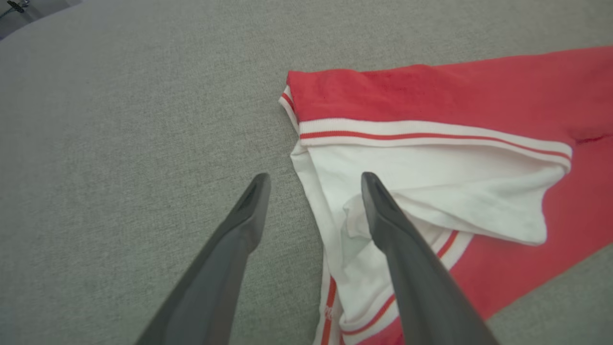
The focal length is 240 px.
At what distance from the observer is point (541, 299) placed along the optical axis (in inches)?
5.16

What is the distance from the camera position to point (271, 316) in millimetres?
128

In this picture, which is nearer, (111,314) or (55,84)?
(111,314)

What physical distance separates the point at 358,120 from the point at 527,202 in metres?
0.107

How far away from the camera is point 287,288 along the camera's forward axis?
5.21 inches

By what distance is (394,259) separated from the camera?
71 millimetres

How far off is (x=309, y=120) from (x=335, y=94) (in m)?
0.028

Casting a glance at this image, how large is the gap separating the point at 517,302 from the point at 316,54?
219 millimetres

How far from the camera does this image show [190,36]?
212mm

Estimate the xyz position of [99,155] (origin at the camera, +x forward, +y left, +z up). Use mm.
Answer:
(165, 151, 6)

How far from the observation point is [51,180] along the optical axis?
15.9cm

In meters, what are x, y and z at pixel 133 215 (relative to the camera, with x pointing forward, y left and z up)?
(0.147, 0.111, -0.034)

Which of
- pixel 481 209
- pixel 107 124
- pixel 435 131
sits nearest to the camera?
pixel 481 209

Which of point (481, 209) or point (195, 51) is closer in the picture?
point (481, 209)

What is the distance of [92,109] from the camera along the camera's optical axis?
0.183m

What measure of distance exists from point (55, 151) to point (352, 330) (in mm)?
240

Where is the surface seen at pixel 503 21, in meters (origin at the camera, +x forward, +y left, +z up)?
(0.210, -0.185, 0.134)

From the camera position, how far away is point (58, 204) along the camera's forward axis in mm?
152

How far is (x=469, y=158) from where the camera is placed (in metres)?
0.146

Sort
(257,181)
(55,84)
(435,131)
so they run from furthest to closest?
(55,84), (435,131), (257,181)

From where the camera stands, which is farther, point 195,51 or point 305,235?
point 195,51

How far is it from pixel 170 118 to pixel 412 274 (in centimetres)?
18.4

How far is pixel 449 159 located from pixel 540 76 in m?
0.112
